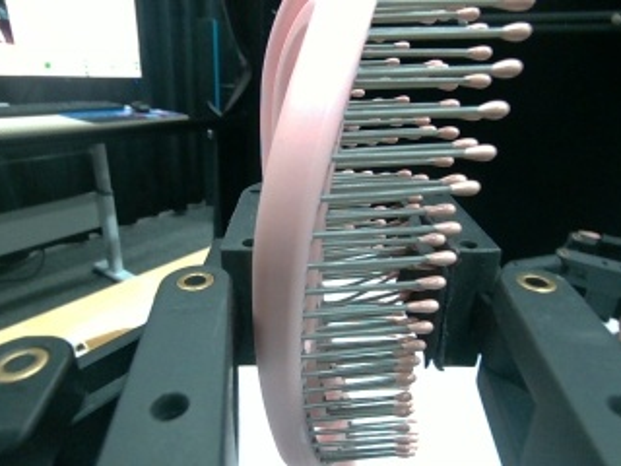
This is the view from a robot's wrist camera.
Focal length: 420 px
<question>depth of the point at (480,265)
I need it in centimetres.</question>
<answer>around 8.5 cm</answer>
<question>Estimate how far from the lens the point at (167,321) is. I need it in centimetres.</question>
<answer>around 6.6 cm</answer>
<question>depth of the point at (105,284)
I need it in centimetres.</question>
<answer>around 180.1 cm</answer>
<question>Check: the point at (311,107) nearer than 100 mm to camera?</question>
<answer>yes</answer>
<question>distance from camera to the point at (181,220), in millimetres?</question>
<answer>around 2468 mm</answer>
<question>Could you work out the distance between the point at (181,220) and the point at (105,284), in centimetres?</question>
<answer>around 73.8 cm</answer>
